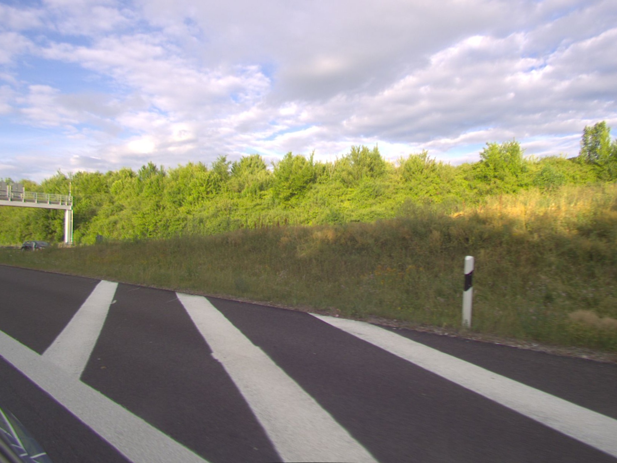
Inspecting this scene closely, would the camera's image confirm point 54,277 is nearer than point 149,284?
No

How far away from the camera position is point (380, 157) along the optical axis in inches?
2211

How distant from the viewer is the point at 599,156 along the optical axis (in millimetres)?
43572

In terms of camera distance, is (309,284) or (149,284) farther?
(149,284)

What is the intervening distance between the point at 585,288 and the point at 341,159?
54.3m

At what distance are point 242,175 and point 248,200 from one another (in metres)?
7.77

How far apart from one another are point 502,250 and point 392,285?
2.60 meters

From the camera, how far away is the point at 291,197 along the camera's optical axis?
53675 mm

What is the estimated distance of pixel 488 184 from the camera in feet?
157

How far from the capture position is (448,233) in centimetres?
968

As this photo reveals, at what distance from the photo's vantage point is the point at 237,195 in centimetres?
5793

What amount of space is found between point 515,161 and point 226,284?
4643 cm

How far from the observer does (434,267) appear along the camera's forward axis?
8.96m

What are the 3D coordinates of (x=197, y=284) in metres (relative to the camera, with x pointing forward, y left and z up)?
(10.61, 3.04, -1.41)

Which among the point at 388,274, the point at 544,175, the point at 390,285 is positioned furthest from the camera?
the point at 544,175

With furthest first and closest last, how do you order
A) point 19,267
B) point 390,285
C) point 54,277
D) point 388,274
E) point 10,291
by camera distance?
point 19,267 → point 54,277 → point 10,291 → point 388,274 → point 390,285

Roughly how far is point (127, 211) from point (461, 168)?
1992 inches

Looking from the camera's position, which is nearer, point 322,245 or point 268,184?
point 322,245

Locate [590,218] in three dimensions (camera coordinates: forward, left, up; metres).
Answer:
(8.77, -6.49, 0.28)

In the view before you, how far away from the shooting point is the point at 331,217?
1709 inches

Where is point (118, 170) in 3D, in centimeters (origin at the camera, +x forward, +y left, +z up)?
(7900, 3879, 1207)

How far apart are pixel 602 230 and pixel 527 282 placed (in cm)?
216

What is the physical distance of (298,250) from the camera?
11.9 m
